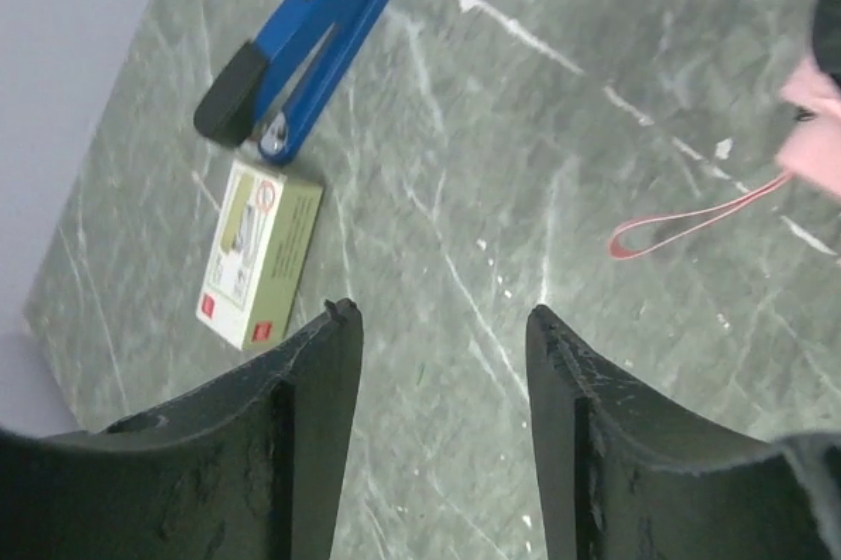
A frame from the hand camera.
Query: Compared with the jaws, is the strap at <737, 203> on the left or the right?
[a] right [b] left
Result: [a] right
Query: Along the direction of approach, how far does the strap at <737, 203> lie ahead of the tips?
[a] 18 cm [b] 3 cm [c] 5 cm [d] 10 cm
Result: [d] 10 cm
